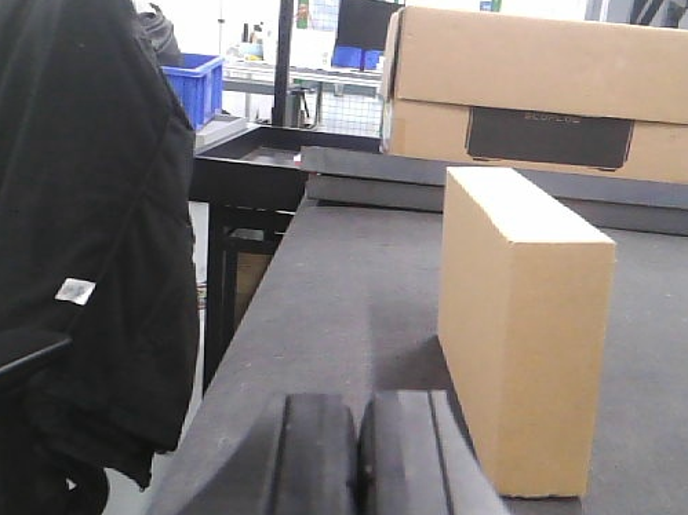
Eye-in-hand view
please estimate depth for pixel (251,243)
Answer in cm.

about 154.5 cm

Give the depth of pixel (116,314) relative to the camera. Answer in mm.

about 874 mm

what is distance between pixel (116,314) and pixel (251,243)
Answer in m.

about 0.684 m

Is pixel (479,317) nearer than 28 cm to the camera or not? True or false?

false

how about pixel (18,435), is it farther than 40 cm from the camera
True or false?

true

